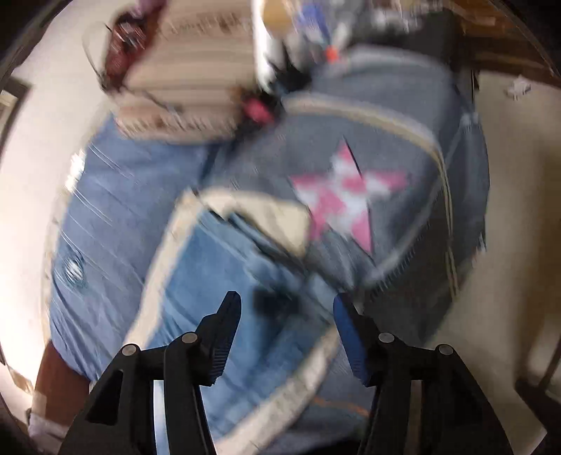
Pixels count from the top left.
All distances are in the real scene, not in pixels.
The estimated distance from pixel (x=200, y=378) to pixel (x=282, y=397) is 10.4cm.
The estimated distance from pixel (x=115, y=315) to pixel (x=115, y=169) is 45.9cm.
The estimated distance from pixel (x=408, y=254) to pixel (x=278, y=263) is 9.7cm.
